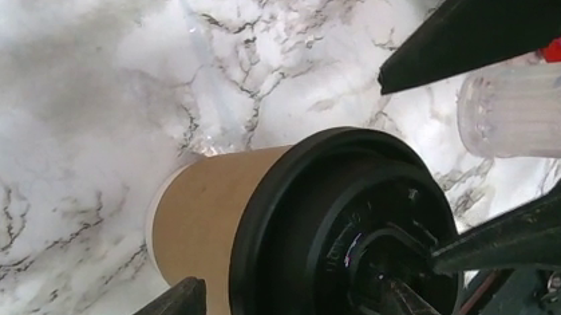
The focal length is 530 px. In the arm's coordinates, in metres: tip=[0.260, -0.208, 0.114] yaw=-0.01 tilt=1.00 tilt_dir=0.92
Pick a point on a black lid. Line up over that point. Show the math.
Black lid: at (351, 211)
Spot straight below the gripper: (291, 289)
Offset right in the image ≈ 0.014 m
Offset up in the image ≈ 0.022 m
Image right, in the arm's axes = (cos(yaw), sin(yaw)) = (cos(-0.01), sin(-0.01)) = (1.000, -0.010)
Image up, in the arm's axes = (-sin(yaw), cos(yaw)) = (0.010, 1.000)
Move = offset right × image right + offset up × image up = 0.014 × (1.000, -0.010) + 0.022 × (0.010, 1.000) = (0.014, 0.022) m
Target = tip + move = (0.260, -0.208) + (0.014, 0.022) = (0.274, -0.186) m
Length of the move = √(0.014² + 0.022²) = 0.026 m
Lined up to begin with (within 0.02 m)? 0.026 ≥ 0.02, so no
